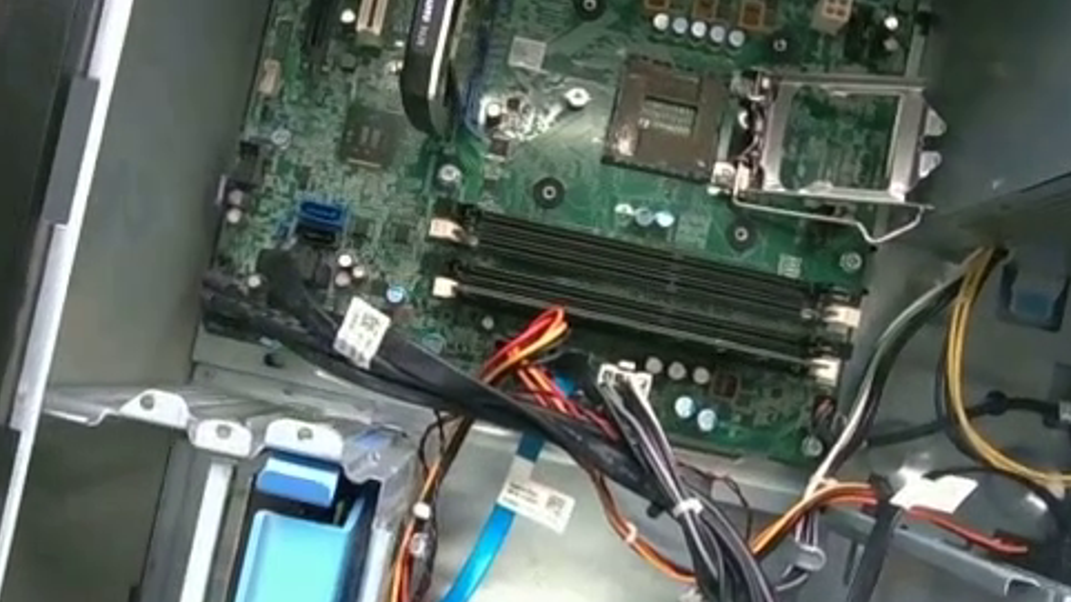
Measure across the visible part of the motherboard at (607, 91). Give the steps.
Physical span ~ 25.1 cm
Endpoints: (271, 8), (925, 170)
Span in pixels = sqrt((925 - 271)**2 + (170 - 8)**2) = 674 px
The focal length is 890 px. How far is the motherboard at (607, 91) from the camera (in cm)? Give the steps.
Depth = focal length * physical span / span in pixels = 890 * 25.1 / 674 = 33.1 cm
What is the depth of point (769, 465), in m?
0.342
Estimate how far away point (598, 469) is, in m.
0.283
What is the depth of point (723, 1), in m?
0.340
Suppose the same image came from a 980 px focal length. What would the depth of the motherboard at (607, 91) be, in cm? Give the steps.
Depth = focal length * physical span / span in pixels = 980 * 25.1 / 674 = 36.5 cm
